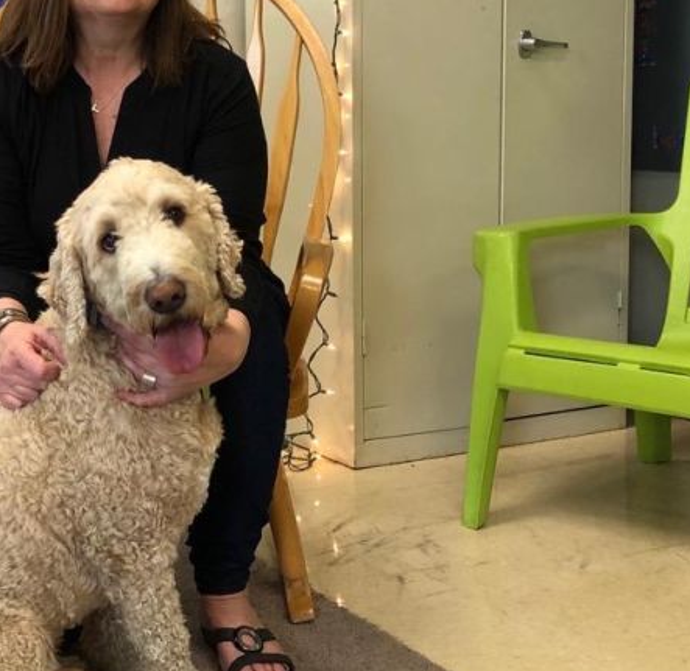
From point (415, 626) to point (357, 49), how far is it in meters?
1.32

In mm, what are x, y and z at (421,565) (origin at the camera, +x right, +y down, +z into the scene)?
(143, 432, 2218)

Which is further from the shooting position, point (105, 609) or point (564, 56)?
point (564, 56)

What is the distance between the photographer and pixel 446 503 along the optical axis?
2560mm

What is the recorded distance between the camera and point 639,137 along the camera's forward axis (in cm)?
317

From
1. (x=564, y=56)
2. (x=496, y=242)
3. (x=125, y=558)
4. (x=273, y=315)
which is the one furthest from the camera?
(x=564, y=56)

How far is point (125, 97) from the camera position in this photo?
1.77m

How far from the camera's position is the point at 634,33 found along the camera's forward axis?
3.07 m

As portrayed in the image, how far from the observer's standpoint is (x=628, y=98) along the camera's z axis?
2.97m

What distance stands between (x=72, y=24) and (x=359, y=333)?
1145 millimetres

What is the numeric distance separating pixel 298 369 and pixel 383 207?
0.86 meters

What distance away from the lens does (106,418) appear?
1462mm

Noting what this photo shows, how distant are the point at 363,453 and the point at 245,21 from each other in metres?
1.15

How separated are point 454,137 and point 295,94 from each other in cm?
64

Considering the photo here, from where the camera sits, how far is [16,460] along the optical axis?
1437mm

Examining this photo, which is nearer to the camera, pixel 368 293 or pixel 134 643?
pixel 134 643

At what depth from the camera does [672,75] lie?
10.1 feet

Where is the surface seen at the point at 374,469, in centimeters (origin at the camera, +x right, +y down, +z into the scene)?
(7, 32, 279)

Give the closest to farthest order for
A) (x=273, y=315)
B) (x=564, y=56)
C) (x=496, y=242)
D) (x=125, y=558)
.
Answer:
1. (x=125, y=558)
2. (x=273, y=315)
3. (x=496, y=242)
4. (x=564, y=56)

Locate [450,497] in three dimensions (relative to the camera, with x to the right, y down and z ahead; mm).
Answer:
(233, 357, 2601)

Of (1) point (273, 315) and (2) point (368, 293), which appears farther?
(2) point (368, 293)

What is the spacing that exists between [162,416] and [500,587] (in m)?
0.88

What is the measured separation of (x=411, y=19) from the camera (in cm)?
267
